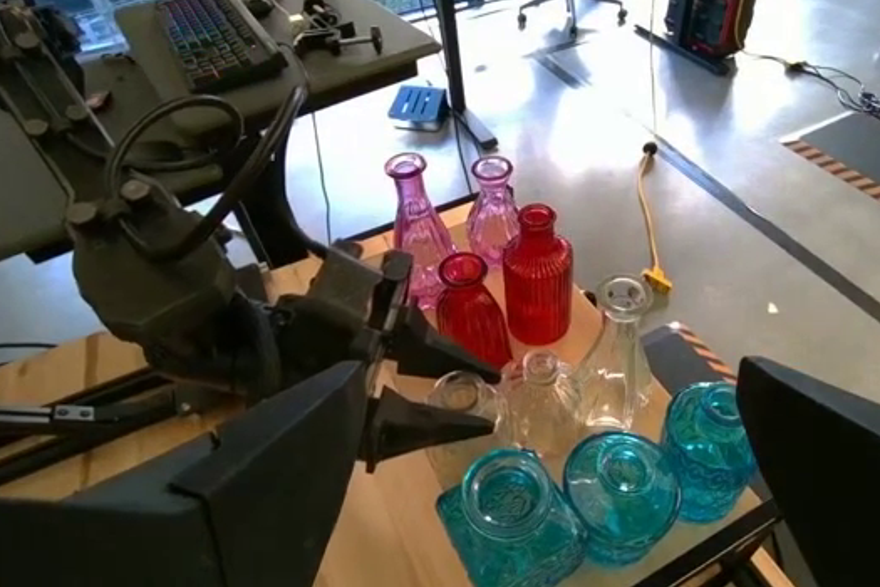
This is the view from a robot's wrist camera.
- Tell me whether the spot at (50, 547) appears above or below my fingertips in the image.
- below
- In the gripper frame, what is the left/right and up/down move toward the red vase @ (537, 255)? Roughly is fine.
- right 1in and down 3in
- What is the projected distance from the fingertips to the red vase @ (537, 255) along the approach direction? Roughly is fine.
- 12in
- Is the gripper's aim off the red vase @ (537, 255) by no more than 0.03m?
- no
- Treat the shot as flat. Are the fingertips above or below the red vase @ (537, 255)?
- below
